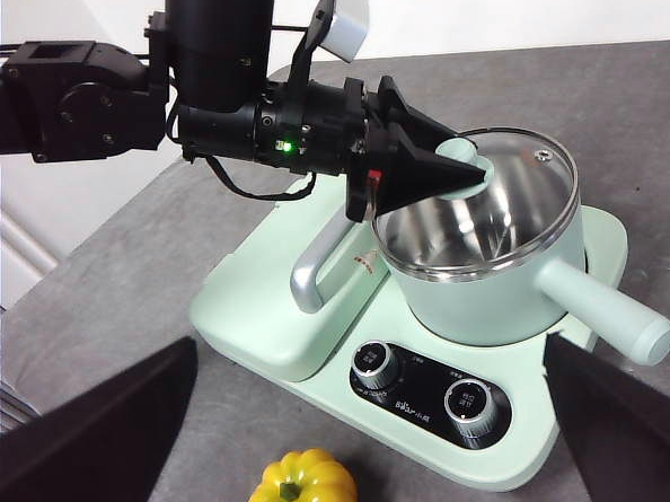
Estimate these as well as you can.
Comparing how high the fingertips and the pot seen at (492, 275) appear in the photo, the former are lower.
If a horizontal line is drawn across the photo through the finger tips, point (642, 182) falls above it.
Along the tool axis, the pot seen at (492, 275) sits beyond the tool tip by 0.196 m.
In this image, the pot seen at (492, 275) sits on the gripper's right.
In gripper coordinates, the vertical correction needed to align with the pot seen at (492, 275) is 0.077 m down.
